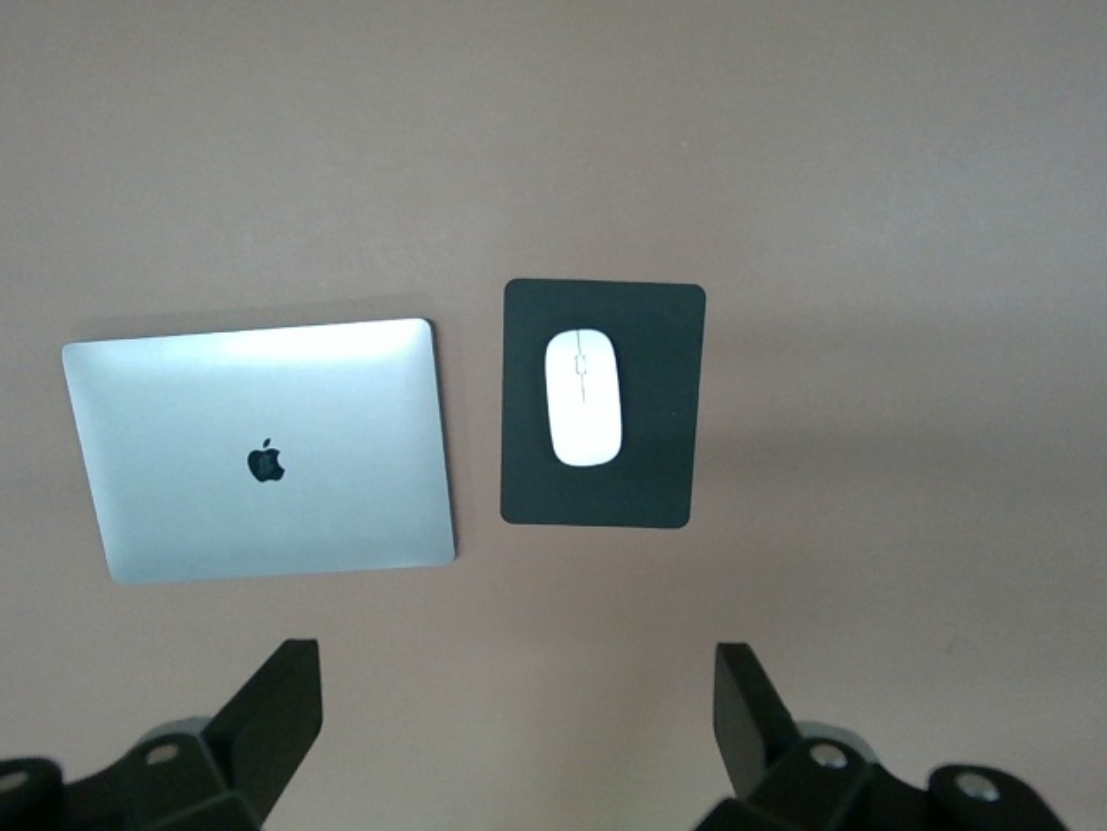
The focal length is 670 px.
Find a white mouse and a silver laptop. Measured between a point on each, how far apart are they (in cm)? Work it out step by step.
White mouse: at (582, 371), depth ≈ 53.4 cm
Silver laptop: at (267, 450), depth ≈ 56.2 cm
Gap across the image ≈ 27.1 cm
Depth gap = 56.2 - 53.4 = 2.8 cm
Straight-line distance = √(gap across the image² + depth gap²) = √(27.1² + 2.8²) = 27.2 cm
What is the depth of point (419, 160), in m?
0.53
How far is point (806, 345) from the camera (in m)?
0.56
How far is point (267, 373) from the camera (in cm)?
54.9
